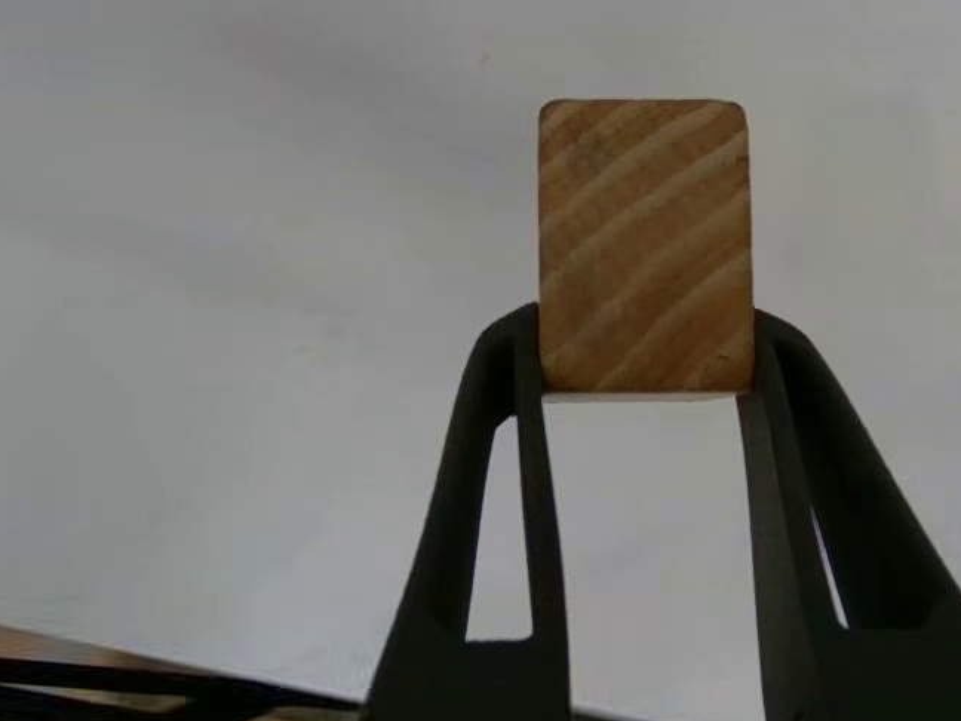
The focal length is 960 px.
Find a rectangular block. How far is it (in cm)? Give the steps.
Location: (647, 310)
Opposite edges: (645, 100), (645, 392)
Size in pixels = 392 − 100 = 292 px
Real size ≈ 3.2 cm
Distance from the camera = focal length × real size / size in pixels = 960 × 3.2 / 292 = 10.5 cm
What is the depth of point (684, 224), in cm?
10.4
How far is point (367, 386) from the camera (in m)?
0.259
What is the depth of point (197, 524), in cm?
28.9
